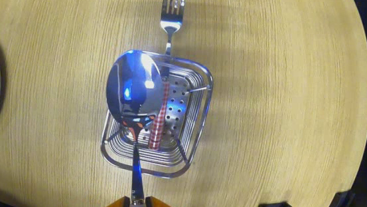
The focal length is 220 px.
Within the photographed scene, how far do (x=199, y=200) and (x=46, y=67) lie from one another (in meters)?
0.290

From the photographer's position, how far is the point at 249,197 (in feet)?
0.874

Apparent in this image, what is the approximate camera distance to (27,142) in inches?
9.58

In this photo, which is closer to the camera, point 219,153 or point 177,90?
point 177,90

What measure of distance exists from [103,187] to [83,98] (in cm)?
13.7

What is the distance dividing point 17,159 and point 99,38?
0.237 meters

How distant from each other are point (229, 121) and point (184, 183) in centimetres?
10.6

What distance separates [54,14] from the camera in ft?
0.806

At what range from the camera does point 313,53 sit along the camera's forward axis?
274 millimetres

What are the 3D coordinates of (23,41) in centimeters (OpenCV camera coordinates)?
(-22.7, -10.9, 24.2)

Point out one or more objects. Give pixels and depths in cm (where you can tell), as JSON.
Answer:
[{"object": "wooden table", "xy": [292, 84], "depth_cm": 27.0}, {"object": "wire cutlery holder", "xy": [195, 113]}, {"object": "fork", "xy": [170, 23]}, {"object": "spoon", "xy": [133, 90]}]

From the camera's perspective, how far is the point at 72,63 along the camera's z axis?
9.81 inches

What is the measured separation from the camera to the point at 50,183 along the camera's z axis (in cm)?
24.6

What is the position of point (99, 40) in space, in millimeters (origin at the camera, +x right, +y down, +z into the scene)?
(-104, -94, 252)

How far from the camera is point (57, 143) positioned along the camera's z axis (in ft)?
0.812

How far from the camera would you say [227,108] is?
26.3cm
